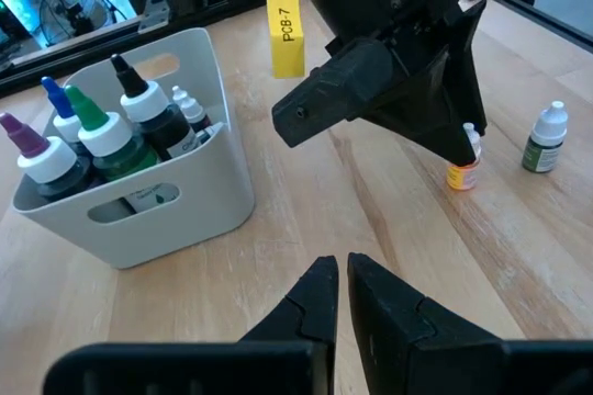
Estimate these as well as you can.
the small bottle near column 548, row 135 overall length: 4.7 cm
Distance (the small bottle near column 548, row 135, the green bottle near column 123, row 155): 26.0 cm
